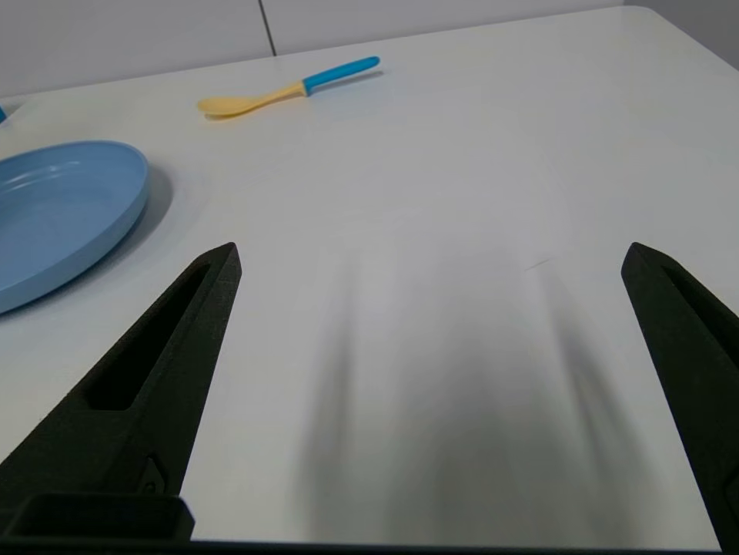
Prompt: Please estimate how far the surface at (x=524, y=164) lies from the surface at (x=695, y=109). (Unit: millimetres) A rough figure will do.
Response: 145 mm.

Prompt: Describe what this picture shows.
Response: A white tabletop holds a blue plate at the left and a yellow spoon-like utensil with a blue handle near the back, seen between two dark gripper fingers.

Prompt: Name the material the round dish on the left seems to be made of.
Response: Smooth plastic, by the look of it

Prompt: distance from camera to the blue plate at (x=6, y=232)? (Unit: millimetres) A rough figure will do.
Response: 351 mm.

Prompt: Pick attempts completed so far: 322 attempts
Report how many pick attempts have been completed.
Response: 322 attempts

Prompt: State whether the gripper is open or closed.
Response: The gripper is open, with its fingers spread wide apart.

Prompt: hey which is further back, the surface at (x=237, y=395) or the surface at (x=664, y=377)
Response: The surface at (x=237, y=395).

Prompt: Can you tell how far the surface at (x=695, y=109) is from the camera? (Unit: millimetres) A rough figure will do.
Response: 356 mm.

